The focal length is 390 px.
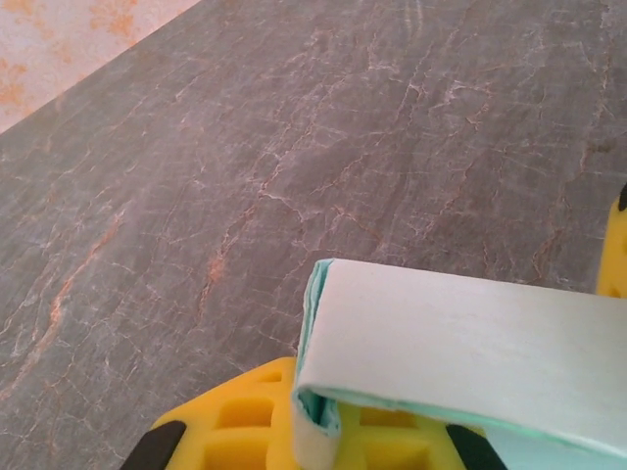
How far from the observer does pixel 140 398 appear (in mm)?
203

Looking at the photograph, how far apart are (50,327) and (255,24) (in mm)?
345

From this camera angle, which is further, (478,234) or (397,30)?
(397,30)

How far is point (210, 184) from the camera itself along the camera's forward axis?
28.3 cm

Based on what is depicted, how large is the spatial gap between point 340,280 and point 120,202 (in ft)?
0.886

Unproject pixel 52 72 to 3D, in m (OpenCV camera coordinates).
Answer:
(-0.282, -0.180, 0.420)

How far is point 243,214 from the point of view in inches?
10.18

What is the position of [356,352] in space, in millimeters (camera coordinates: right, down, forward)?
(8, 20, 66)

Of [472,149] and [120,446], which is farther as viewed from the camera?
[472,149]

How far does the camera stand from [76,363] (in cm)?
22.5

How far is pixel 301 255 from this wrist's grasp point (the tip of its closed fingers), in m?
0.138

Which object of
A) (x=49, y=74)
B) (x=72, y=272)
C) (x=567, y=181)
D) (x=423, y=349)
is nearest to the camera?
(x=423, y=349)

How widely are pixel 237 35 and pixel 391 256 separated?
0.316 metres

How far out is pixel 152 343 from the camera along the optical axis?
22.0cm

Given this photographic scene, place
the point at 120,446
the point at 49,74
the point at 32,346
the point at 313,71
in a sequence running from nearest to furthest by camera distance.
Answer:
the point at 120,446 → the point at 32,346 → the point at 313,71 → the point at 49,74

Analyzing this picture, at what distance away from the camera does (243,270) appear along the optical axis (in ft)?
0.764

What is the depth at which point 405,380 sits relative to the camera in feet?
0.208

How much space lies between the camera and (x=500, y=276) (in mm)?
193

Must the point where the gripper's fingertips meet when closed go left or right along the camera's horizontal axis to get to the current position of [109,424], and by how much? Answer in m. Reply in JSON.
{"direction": "left", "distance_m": 0.105}

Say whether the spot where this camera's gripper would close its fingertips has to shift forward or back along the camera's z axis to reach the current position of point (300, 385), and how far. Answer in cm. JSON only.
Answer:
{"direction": "back", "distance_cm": 3.0}

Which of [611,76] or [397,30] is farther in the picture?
[397,30]

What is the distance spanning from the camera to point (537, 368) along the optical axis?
6.6 cm

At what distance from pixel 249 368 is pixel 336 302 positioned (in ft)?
0.461

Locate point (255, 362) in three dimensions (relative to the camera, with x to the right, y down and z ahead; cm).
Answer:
(-2.8, 6.6, 19.9)

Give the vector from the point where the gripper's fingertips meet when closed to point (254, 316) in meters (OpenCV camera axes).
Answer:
(-0.031, 0.010, 0.120)

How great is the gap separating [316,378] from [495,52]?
1.025 feet

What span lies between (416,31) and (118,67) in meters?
0.326
